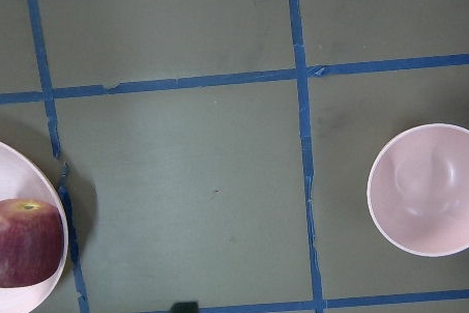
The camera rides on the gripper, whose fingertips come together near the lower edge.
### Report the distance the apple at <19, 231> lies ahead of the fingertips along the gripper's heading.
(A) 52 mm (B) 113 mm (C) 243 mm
C

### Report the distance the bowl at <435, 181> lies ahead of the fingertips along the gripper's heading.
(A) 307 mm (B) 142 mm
A

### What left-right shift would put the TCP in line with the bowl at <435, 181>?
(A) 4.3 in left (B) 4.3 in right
B

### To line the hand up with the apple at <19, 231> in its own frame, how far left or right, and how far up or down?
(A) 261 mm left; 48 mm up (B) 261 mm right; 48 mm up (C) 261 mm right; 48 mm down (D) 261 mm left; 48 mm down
D

